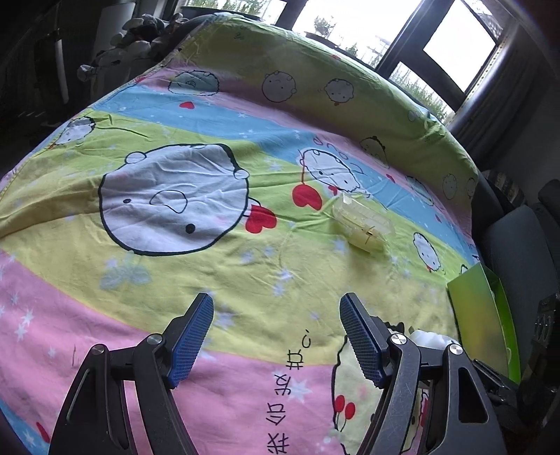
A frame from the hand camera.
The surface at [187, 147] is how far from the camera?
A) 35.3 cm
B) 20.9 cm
B) 20.9 cm
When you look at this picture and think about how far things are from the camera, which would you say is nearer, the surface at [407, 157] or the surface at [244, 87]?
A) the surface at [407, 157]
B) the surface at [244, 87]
B) the surface at [244, 87]
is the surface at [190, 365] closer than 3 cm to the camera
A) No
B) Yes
A) No
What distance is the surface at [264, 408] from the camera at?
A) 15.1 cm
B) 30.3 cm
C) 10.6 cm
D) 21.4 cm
C) 10.6 cm
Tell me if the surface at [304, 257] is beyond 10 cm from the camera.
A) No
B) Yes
B) Yes
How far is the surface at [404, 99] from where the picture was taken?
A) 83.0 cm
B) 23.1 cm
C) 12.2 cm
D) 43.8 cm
D) 43.8 cm
